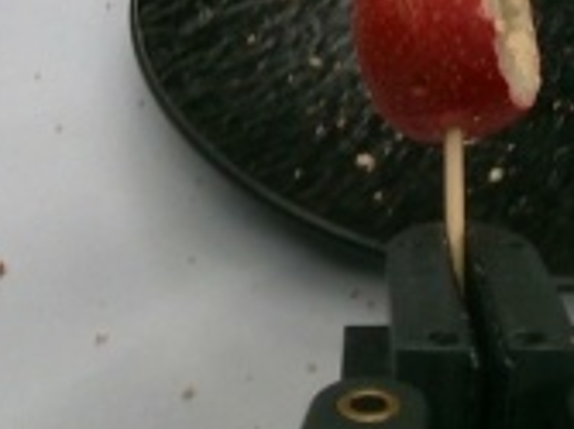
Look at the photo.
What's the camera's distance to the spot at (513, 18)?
Approximately 3.5 inches.
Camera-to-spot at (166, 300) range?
Approximately 6.9 inches.
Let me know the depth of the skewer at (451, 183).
Approximately 3.8 inches.
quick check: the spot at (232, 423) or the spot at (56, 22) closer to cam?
The spot at (232, 423).
